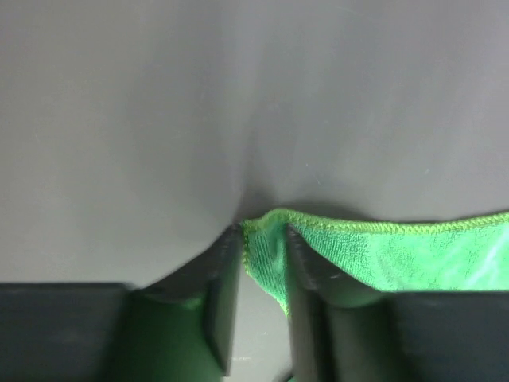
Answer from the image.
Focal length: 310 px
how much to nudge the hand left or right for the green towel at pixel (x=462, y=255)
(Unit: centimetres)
11.8cm to the right
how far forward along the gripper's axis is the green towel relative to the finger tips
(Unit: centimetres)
0.7cm
